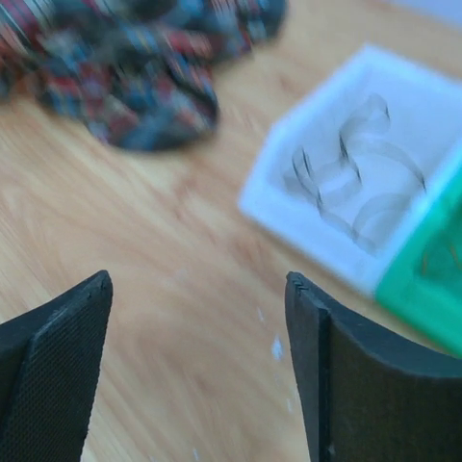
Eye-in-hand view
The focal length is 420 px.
- How far away from the viewer does the plaid cloth sit (centimetres)? Roughly is fine.
- Approximately 40 cm.
- How wide should I open the fingers to get around the white tray (centimetres)? Roughly is fine.
- Roughly 12 cm.
- If I'm looking through this camera, how far away is the white tray (centimetres)? Roughly is fine.
- It's 36 cm away.
